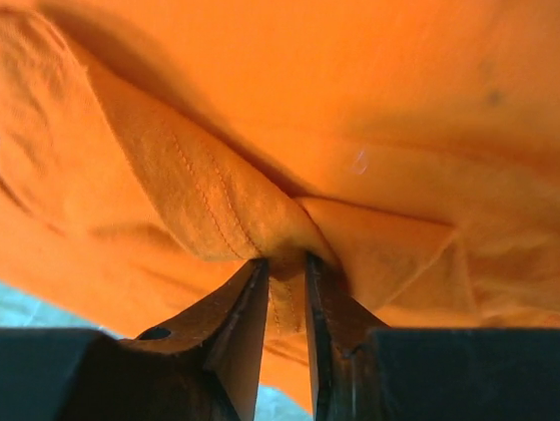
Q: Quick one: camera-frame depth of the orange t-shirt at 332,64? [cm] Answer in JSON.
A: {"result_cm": 11.3}
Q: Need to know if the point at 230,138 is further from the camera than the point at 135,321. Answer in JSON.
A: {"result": false}
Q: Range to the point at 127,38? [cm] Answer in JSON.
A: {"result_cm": 12.8}
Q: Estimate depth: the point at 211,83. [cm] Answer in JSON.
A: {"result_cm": 12.9}
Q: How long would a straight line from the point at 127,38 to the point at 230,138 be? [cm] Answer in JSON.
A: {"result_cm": 4.5}
